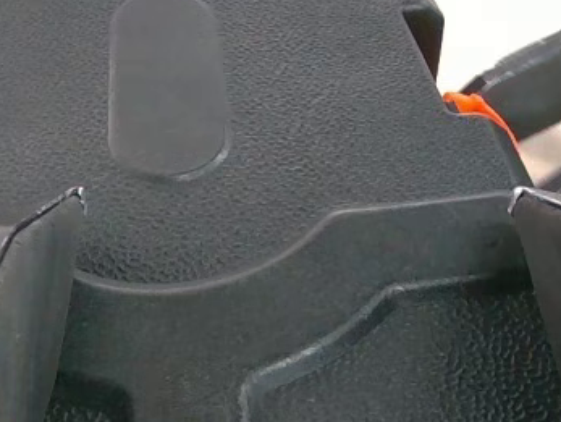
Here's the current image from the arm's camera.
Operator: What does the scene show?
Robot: A dark, textured surface with smooth raised areas and curved ridges fills most of the view, and it looks like molded plastic. Two dark gripper fingers reach in from the left and right edges. Something bright orange shows near the upper right, against a pale background.
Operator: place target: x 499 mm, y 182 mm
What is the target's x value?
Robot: The place target's x value is 499 mm.
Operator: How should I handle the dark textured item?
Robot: Grip it gently by a firm edge or ridge and keep it steady, since its flat face offers little to hold.
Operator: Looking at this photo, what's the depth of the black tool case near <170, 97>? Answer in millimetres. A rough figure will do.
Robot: roughly 122 millimeters
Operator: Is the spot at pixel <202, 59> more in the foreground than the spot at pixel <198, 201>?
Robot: no
